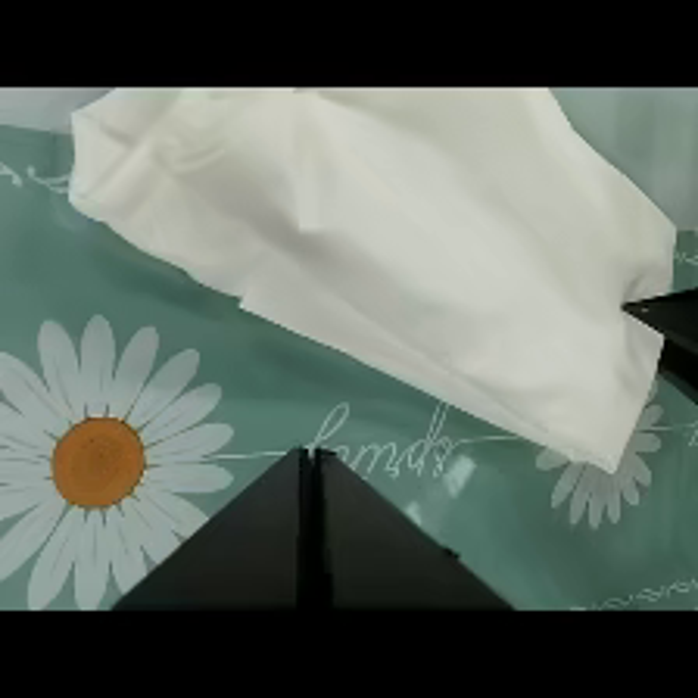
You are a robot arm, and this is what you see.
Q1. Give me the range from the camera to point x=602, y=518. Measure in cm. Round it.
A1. 46cm

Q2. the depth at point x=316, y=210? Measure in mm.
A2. 341mm

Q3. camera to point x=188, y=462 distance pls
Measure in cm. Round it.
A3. 32cm

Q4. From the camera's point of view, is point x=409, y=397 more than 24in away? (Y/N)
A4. N

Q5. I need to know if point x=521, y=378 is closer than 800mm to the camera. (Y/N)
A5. Y

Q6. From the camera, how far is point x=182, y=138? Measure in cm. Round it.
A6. 31cm

